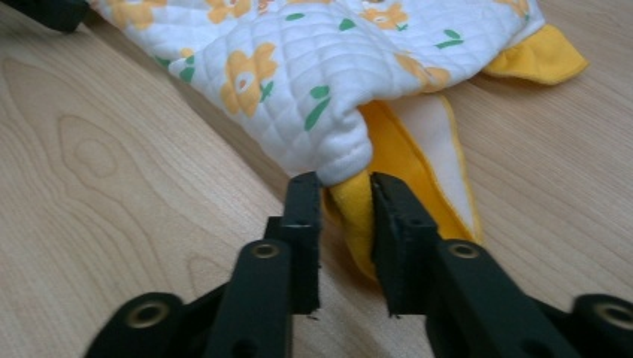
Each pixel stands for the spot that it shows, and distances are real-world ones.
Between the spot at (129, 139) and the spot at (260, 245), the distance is eleven centimetres.
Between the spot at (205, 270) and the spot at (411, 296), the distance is seven centimetres.
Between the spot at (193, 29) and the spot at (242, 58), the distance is six centimetres.
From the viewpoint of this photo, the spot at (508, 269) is twelve centimetres away.
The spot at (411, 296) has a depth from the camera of seven centimetres.
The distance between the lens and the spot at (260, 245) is seven centimetres.
